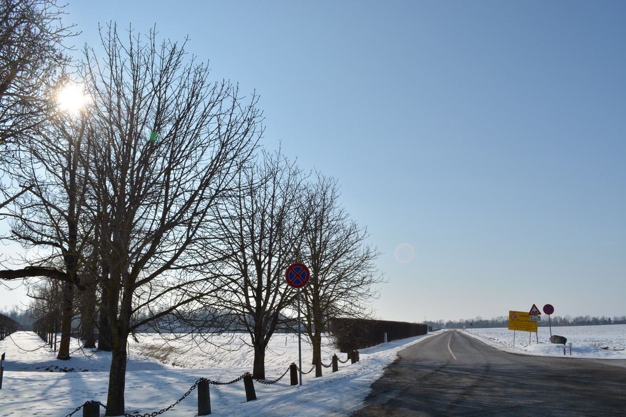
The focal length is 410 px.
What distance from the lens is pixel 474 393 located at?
9781 millimetres

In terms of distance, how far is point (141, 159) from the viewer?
7766mm

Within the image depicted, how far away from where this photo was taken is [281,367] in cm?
2056

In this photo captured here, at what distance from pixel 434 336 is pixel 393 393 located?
60.3 m

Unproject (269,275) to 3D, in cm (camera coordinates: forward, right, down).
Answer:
(1449, -155, 239)

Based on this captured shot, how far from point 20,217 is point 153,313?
3.42m

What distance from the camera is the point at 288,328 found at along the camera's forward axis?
49.6 ft

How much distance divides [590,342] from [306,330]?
40.1 m

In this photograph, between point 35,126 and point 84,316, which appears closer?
point 35,126

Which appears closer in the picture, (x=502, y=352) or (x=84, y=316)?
(x=84, y=316)

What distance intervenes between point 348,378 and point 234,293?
4.44 m

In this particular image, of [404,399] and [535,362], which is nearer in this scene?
[404,399]

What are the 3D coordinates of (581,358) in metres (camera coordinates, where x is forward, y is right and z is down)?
(20.97, 13.77, 7.67)

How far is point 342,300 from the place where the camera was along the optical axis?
18.5 meters

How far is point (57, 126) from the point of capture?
7605 mm

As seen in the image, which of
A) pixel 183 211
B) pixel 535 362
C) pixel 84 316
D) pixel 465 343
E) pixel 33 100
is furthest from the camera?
pixel 465 343

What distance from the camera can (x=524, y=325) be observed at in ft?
106

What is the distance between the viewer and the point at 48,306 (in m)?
14.6

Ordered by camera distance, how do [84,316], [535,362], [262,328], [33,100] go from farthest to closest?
[535,362], [262,328], [84,316], [33,100]

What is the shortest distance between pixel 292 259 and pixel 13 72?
10286 millimetres

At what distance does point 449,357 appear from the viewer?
73.5ft

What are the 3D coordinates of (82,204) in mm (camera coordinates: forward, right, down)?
(7070, -3984, -76)

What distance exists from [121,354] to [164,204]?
10.5 feet
